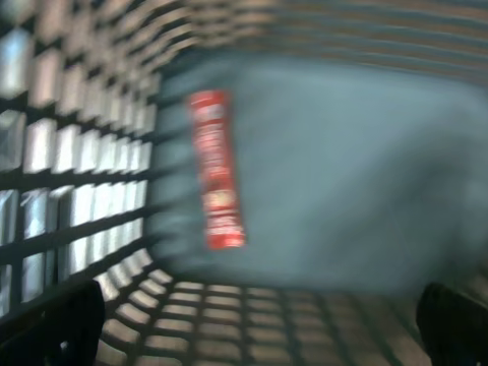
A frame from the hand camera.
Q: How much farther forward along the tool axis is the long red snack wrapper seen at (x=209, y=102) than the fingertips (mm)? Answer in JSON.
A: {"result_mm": 257}
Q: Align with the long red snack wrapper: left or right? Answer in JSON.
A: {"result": "left"}
